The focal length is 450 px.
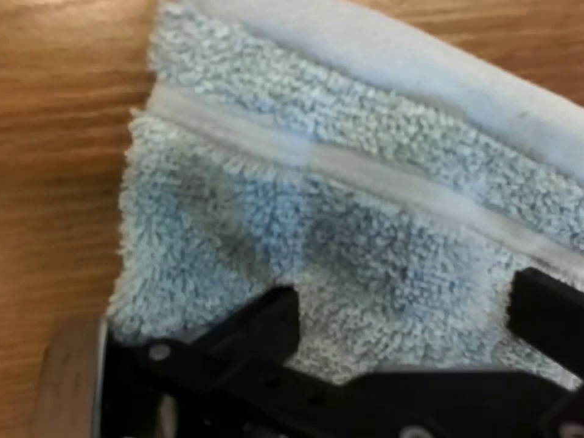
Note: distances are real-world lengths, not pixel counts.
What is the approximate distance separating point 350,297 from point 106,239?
7.8 centimetres

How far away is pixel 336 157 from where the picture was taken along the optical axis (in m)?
0.130

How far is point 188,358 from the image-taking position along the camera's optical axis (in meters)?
0.096

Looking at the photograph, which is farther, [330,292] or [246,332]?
[330,292]

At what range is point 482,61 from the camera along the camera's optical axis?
125 mm

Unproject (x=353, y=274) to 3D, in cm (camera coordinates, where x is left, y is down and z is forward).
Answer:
(-1.9, 1.7, 14.0)

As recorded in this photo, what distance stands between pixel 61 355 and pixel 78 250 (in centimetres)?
5.2

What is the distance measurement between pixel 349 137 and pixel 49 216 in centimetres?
9.2

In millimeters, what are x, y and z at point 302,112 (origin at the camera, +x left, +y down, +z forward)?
(-3, -30, 126)

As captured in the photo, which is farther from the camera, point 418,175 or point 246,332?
point 418,175

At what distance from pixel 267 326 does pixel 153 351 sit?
0.030m

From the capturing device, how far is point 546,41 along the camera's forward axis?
0.133 m

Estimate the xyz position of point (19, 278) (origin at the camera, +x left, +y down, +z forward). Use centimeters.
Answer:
(8.4, 1.9, 14.4)

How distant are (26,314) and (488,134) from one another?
15.5 cm

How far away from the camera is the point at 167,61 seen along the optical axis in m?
0.123

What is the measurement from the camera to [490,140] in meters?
0.132

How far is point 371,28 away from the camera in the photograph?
0.122 metres

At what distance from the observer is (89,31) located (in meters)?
0.124

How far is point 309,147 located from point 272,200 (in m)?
0.019

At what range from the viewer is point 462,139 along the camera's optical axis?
0.131 meters
